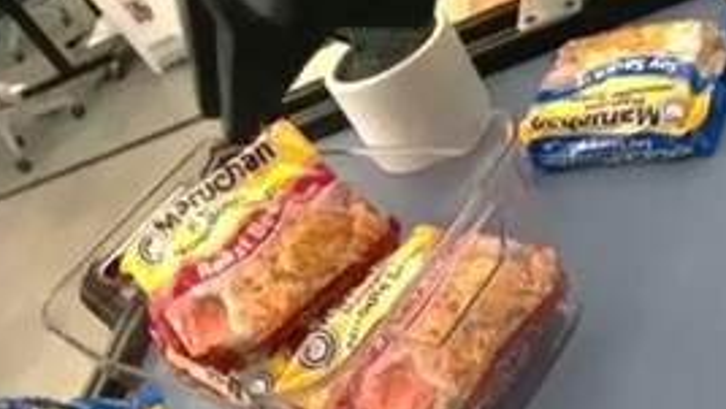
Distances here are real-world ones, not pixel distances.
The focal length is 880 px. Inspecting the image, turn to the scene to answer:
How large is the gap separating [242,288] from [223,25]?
0.163 metres

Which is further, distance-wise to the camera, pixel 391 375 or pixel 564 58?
pixel 564 58

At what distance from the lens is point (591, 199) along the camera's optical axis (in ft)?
1.606

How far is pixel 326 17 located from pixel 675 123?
256mm

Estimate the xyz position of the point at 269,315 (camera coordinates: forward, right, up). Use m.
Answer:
(0.445, -0.045, -0.056)

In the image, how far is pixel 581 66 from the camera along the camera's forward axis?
0.543 meters

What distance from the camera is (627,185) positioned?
0.481 m

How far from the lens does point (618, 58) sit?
52.2 cm

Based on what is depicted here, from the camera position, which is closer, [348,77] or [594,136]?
[594,136]

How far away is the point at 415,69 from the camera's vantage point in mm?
580

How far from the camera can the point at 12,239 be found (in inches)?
139.11

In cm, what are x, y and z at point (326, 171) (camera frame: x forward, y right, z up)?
(50.3, -1.8, 1.7)

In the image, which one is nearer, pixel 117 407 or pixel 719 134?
pixel 117 407

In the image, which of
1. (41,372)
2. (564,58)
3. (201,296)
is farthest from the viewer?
(41,372)

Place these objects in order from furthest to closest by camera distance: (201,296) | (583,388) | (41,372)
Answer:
(41,372), (201,296), (583,388)

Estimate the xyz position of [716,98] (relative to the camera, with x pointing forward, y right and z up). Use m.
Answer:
(0.473, 0.196, 0.059)

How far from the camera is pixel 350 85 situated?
1.956 ft

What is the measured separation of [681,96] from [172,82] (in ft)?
12.087

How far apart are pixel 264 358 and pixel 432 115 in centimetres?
22.5

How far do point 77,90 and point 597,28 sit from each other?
427.2 centimetres

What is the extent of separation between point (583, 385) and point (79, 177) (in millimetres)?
3521

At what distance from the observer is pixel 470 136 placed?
612 mm

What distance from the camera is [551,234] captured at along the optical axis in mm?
484
